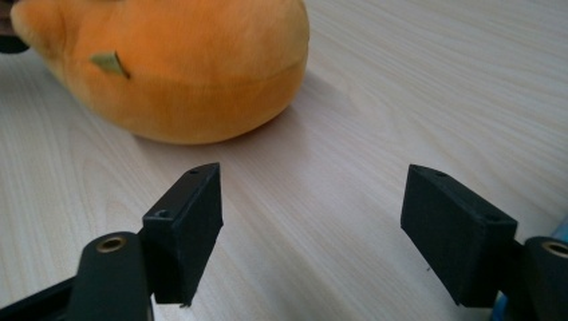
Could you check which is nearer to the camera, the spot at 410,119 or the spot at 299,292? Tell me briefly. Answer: The spot at 299,292 is the nearer one.
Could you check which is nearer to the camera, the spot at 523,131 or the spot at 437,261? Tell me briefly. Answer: The spot at 437,261 is the nearer one.
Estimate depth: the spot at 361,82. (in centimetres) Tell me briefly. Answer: The camera is 22.5 cm from the spot at 361,82.
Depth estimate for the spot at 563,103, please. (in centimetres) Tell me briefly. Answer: I'd estimate 20.2 cm.
